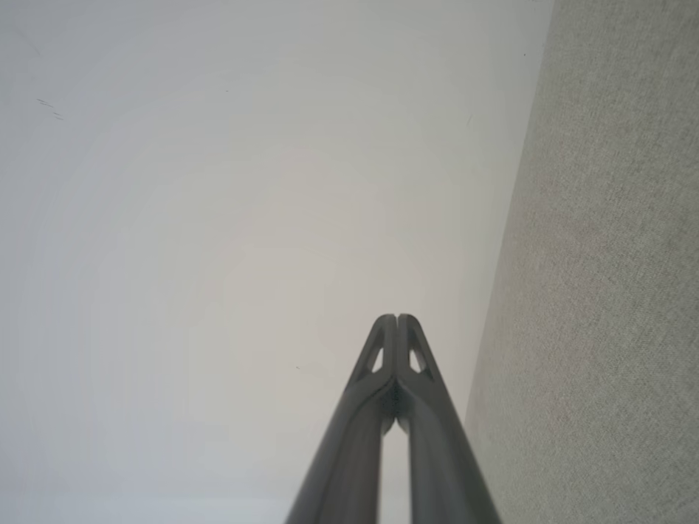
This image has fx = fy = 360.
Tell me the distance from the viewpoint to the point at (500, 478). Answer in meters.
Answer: Approx. 0.363 m
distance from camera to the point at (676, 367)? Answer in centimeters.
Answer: Approx. 13.9 cm
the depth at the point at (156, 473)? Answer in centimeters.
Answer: Approx. 79.9 cm
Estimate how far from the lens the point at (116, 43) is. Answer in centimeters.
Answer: Approx. 46.4 cm
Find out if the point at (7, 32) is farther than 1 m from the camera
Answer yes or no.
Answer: No
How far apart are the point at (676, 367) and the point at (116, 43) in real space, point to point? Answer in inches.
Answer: Approx. 24.3 in
